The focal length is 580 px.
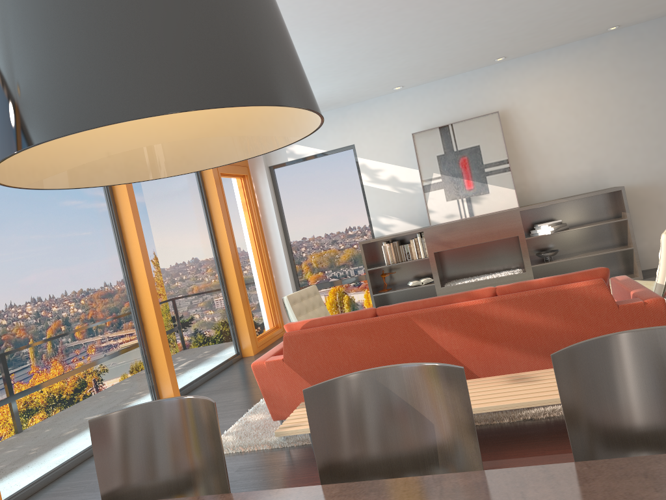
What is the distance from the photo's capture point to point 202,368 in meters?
6.77

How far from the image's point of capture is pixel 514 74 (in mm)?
7870

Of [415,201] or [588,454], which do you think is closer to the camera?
[588,454]

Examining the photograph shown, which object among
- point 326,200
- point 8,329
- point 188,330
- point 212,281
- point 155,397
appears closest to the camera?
point 8,329

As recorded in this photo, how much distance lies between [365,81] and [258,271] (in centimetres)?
320

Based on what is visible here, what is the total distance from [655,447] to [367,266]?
21.3 ft

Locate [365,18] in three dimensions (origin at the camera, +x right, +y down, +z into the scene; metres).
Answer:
(0.29, -1.98, 5.04)

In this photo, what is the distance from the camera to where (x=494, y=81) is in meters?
7.94

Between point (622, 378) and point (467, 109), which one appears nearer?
point (622, 378)

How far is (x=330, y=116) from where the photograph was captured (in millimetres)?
8596

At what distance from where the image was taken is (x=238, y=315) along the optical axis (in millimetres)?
7677

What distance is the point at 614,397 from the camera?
1546 mm

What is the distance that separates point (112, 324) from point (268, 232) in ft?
12.2

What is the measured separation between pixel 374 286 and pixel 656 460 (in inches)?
268

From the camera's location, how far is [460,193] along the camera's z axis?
789 cm

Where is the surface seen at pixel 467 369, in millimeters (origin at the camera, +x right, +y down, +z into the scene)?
(841, 779, 3613)

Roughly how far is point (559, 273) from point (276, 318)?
4101 millimetres

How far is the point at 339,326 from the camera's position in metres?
3.73

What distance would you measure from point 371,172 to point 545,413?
5422mm

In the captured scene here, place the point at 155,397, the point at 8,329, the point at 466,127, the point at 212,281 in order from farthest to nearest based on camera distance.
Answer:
the point at 466,127 → the point at 212,281 → the point at 155,397 → the point at 8,329

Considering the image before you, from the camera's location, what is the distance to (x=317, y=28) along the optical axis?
5023 millimetres

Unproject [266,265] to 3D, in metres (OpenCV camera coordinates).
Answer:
(-1.01, 0.32, 8.74)

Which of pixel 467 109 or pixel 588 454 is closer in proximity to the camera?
pixel 588 454
